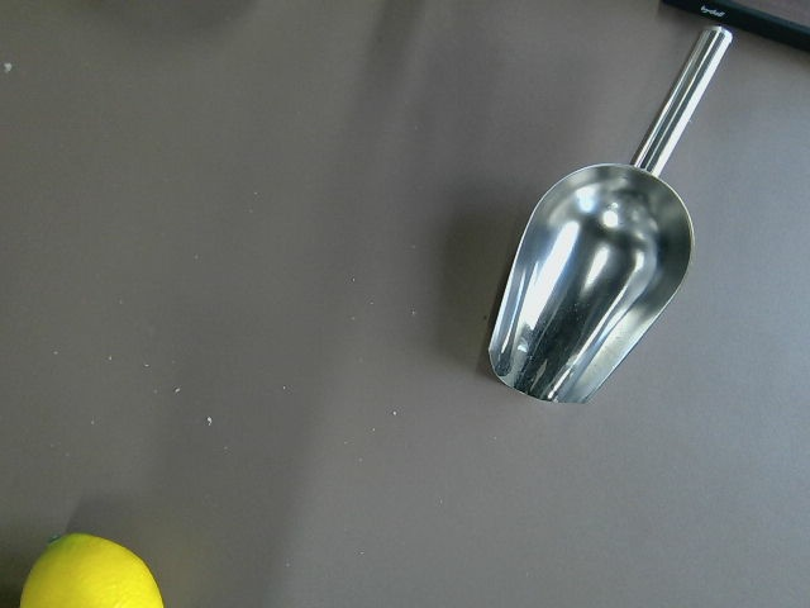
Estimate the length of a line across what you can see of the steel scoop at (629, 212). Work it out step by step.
Physical span ≈ 8.3 cm
Opposite edges: (556, 183), (692, 238)
Span in pixels = √((692 - 556)² + (238 - 183)²) = 147 px
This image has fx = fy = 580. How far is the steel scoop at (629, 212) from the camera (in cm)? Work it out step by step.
Distance = focal length × physical span / span in pixels = 580 × 8.3 / 147 = 32.7 cm
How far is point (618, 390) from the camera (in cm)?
37.3
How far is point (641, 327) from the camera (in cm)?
34.5
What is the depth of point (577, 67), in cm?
38.6
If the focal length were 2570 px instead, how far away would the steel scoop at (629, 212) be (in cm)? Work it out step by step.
Distance = focal length × physical span / span in pixels = 2570 × 8.3 / 147 = 145.1 cm
